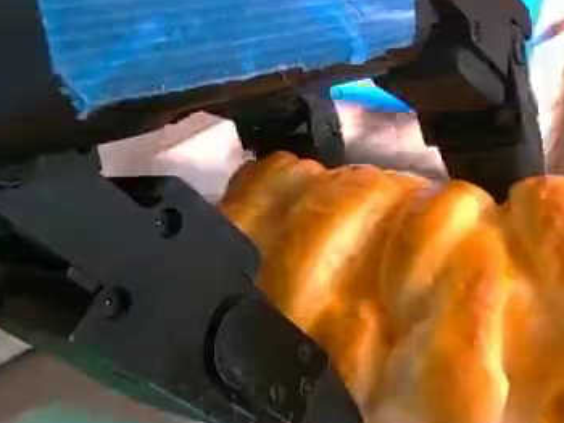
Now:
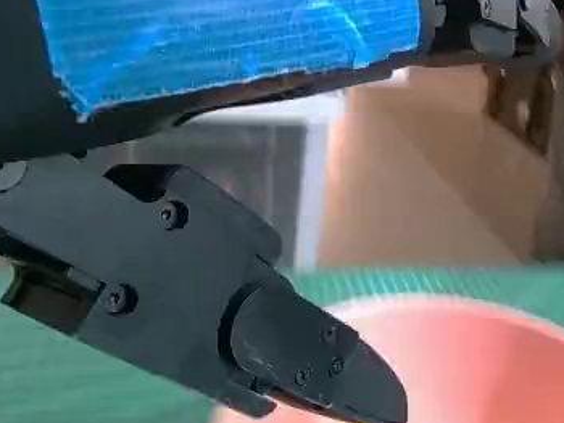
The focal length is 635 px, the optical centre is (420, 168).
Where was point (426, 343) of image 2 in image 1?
out of view
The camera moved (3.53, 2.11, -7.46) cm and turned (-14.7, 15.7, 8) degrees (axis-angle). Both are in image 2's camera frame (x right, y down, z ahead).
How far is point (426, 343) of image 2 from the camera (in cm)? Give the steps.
Match in image 1: out of view, so can't triangulate
Estimated depth: about 33.2 cm
